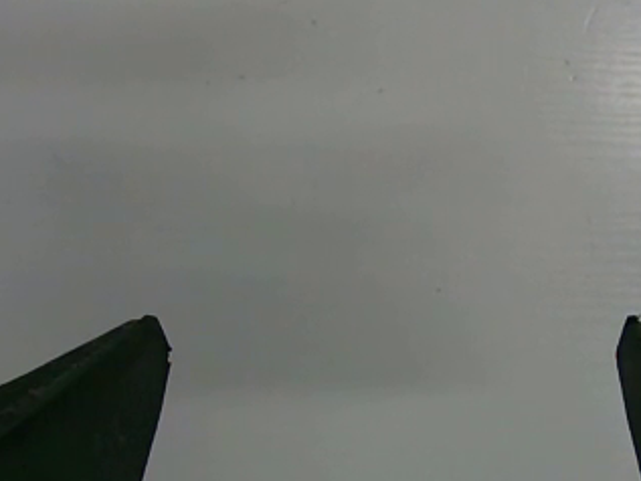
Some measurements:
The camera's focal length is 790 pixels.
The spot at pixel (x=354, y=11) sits 28 cm from the camera.
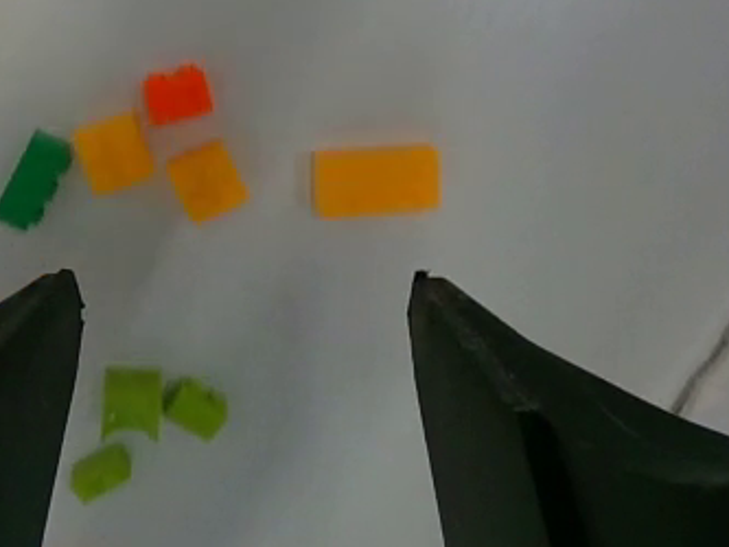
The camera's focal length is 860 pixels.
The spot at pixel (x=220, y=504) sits 26 cm from the camera.
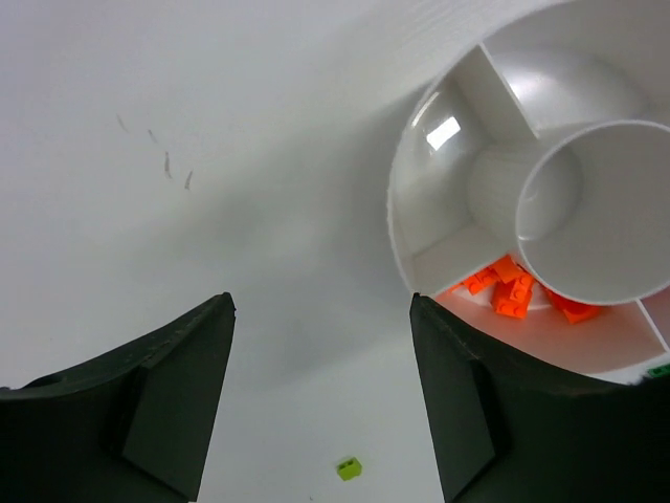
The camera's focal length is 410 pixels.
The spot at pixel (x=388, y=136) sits 25 cm from the camera.
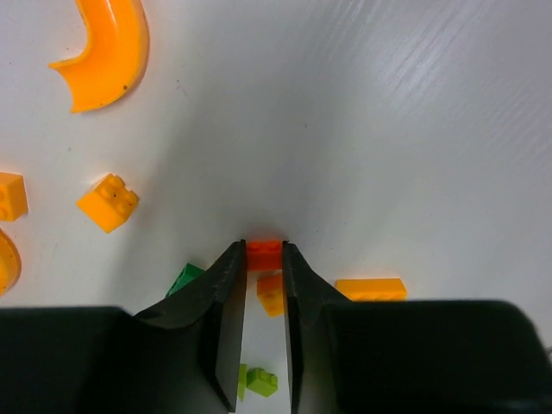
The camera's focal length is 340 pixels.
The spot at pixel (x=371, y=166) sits 14 cm from the camera.
